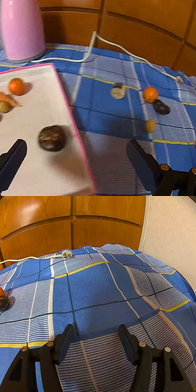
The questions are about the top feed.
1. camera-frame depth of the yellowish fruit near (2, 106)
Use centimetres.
18.3 centimetres
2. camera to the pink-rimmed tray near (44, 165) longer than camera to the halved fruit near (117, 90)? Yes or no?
no
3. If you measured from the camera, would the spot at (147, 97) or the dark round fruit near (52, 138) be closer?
the dark round fruit near (52, 138)
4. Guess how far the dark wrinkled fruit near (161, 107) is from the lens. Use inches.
10.9 inches
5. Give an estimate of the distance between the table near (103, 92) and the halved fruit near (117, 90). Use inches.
1.4 inches
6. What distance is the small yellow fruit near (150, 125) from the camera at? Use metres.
0.237 metres
